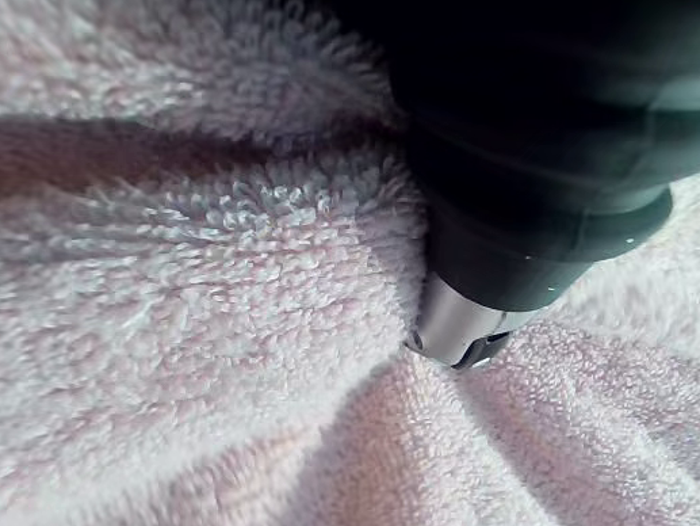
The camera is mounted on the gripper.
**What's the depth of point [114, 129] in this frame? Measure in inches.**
2.6 inches, roughly.

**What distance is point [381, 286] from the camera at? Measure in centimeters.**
It's roughly 7.1 centimeters from the lens.

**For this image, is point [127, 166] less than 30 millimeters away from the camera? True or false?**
False.

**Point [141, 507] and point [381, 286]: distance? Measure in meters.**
~0.058 meters

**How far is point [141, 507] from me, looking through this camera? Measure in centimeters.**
7.0 centimeters from the camera.

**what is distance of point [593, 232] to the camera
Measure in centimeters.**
The camera is 6.4 centimeters from point [593, 232].

